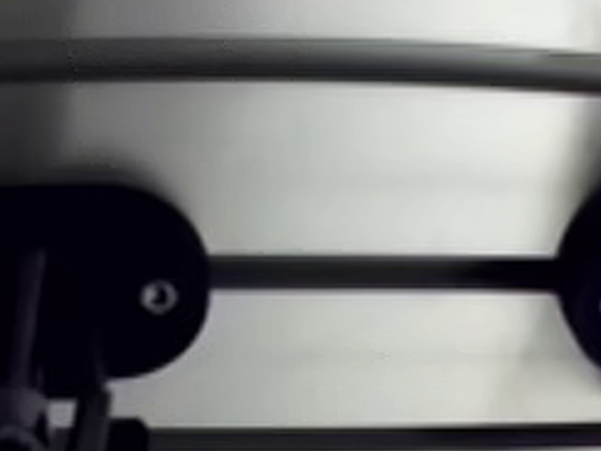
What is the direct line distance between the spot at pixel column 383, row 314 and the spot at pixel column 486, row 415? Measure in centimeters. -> My estimate is 4.4 centimeters.
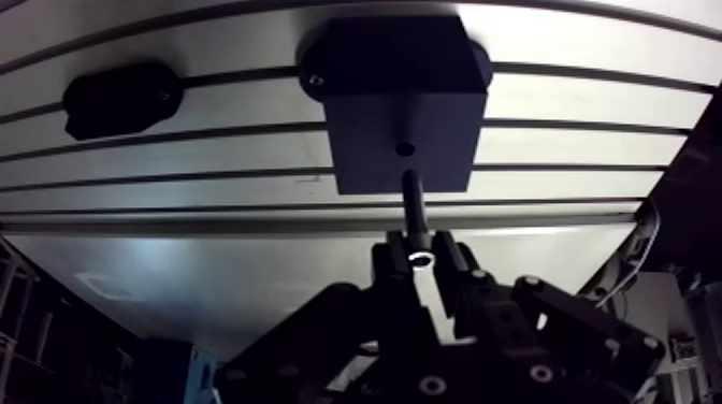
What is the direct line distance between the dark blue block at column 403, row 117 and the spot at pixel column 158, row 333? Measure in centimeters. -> My estimate is 73.4 centimeters.
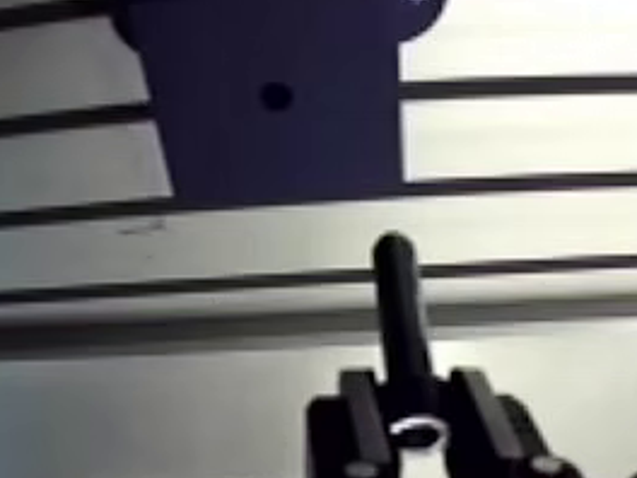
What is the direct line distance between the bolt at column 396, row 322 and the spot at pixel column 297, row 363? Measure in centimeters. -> My estimate is 27.1 centimeters.
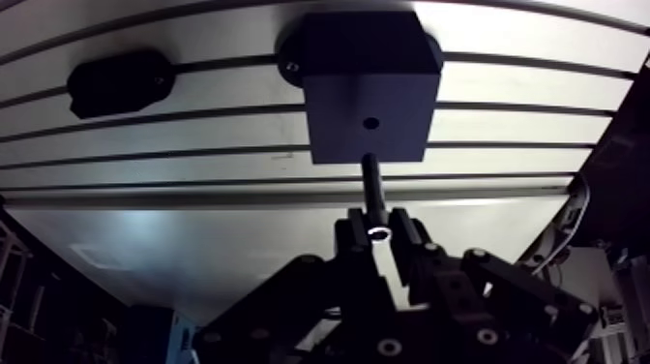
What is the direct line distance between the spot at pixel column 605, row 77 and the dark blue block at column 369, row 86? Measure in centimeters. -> My estimate is 24.0 centimeters.
